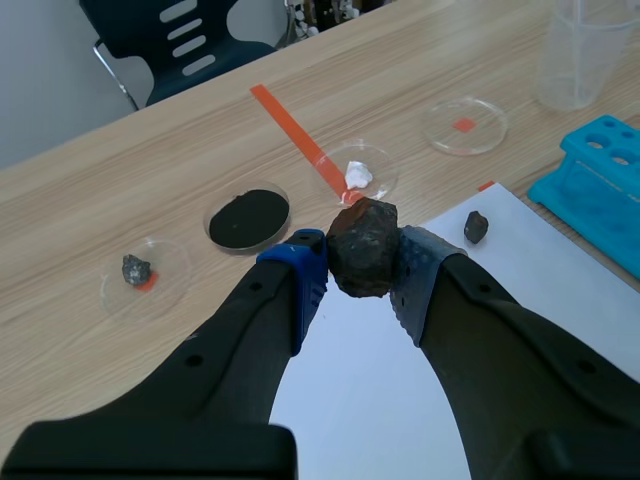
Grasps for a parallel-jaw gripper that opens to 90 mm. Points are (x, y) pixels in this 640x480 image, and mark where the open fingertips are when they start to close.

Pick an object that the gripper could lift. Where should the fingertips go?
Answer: [[336, 179], [382, 175]]

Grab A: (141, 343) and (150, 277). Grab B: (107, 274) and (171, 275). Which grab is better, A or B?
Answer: B

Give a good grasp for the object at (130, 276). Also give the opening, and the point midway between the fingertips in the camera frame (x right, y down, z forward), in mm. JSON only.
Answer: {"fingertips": [[119, 275], [159, 274]], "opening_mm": 41, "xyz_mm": [-174, 26, 371]}

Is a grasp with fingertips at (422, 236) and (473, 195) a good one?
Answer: No

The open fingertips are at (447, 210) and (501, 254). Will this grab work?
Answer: Yes

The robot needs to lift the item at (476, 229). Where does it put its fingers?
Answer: [[452, 226], [498, 238]]

